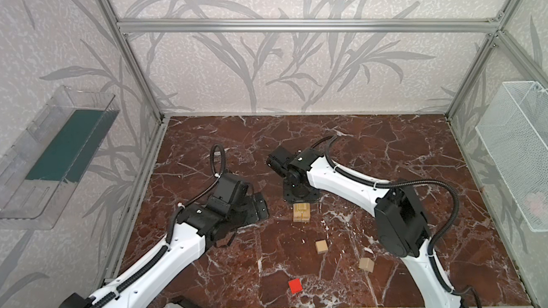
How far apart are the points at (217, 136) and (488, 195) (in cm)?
99.6
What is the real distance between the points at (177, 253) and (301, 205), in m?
0.47
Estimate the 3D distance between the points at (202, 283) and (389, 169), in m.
0.70
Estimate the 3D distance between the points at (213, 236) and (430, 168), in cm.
81.3
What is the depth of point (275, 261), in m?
0.87
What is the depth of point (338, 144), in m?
1.15
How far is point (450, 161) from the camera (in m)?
1.10
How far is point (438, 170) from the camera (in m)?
1.07
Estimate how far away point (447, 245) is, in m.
0.90
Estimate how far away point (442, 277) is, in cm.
62.4
